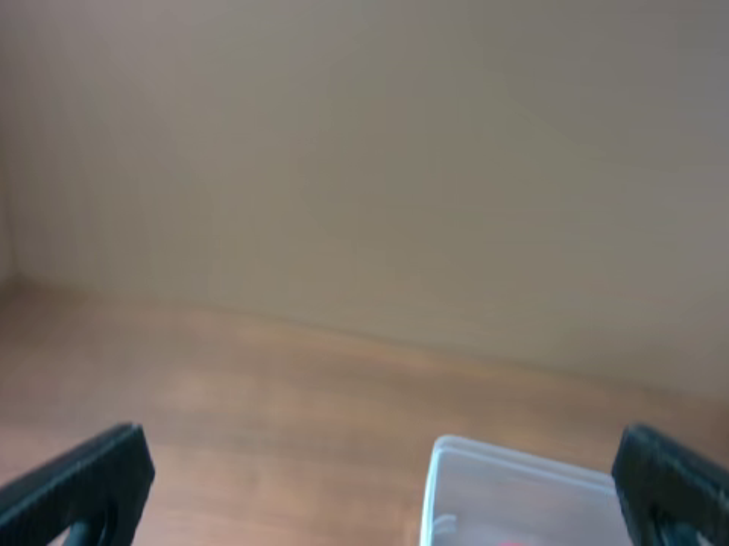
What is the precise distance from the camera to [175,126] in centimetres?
66.5

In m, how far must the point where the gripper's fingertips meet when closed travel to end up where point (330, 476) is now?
0.51

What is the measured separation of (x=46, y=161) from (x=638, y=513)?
815mm

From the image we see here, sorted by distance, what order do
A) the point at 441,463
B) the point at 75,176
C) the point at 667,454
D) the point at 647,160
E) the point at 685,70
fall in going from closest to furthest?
the point at 667,454 < the point at 441,463 < the point at 685,70 < the point at 647,160 < the point at 75,176

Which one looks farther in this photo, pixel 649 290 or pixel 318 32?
pixel 649 290

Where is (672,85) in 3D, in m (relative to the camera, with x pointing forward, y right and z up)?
(0.586, 0.379, 0.231)

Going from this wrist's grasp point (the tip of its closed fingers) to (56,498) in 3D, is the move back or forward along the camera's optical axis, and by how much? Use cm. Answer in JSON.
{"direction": "back", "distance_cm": 2.4}

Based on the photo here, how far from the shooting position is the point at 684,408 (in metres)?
0.78

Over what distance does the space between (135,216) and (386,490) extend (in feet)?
1.70

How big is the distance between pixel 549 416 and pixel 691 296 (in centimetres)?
28.2

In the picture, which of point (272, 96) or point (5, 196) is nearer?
point (272, 96)

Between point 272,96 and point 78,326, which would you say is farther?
point 78,326

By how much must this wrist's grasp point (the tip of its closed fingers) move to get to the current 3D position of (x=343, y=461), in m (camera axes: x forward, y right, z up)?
(0.490, -0.027, -0.190)

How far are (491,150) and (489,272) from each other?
0.18 m

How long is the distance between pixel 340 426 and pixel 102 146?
498mm

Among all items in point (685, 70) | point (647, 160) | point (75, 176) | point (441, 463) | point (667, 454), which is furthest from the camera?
point (75, 176)

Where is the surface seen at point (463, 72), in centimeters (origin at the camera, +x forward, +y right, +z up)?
(60.1, 12.3, 24.8)

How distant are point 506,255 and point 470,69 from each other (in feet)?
0.86

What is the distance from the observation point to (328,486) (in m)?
0.55

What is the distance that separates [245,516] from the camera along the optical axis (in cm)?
50.5

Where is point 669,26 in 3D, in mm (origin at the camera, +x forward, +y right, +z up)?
(558, 357, 290)

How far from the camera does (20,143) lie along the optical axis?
695 mm

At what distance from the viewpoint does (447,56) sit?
23.42 inches

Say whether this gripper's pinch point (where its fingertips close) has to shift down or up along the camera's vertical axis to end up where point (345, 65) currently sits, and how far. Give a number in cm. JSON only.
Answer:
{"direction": "up", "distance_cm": 29.0}

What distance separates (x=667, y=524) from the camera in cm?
7.9

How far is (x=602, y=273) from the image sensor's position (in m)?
0.71

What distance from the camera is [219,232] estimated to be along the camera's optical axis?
28.85 inches
